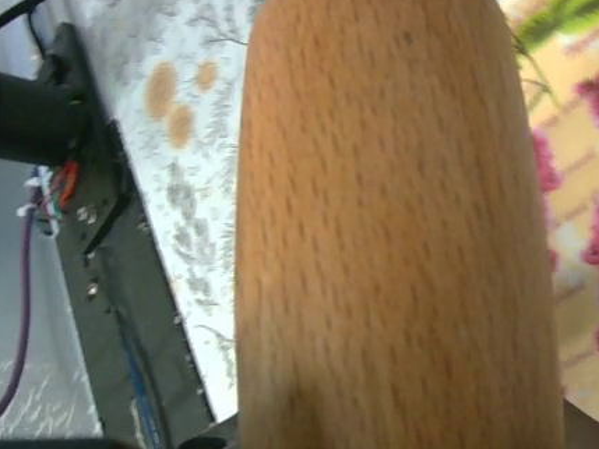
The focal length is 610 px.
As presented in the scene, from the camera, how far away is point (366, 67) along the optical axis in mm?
62

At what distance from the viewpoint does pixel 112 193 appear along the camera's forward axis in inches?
18.04

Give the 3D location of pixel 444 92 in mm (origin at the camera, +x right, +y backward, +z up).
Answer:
(15, -61, 13)

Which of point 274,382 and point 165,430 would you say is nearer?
point 274,382

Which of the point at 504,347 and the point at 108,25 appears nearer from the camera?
the point at 504,347

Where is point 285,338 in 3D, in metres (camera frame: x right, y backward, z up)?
(-0.001, -0.057, -0.011)

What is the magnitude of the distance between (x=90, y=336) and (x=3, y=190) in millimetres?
247

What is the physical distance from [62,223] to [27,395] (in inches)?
6.15

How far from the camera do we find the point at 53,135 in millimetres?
489

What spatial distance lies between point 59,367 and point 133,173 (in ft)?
0.568

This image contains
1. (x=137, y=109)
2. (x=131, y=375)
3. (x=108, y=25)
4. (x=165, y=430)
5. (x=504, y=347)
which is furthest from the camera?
(x=108, y=25)

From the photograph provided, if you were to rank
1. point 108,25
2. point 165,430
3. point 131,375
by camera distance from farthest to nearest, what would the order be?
point 108,25 > point 131,375 > point 165,430

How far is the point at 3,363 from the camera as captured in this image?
61.0 cm

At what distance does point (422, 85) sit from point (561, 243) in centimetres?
16.0

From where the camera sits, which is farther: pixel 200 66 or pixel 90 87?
pixel 90 87

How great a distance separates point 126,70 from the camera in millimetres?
480

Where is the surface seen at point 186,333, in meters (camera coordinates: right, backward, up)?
(-0.067, -0.384, -0.067)

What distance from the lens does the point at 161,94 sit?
436 millimetres

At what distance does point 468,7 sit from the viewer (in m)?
0.066

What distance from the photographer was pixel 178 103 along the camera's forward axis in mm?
420

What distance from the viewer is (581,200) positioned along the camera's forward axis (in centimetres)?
19.5

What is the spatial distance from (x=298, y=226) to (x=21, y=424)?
0.582 meters

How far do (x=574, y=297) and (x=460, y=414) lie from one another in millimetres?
163
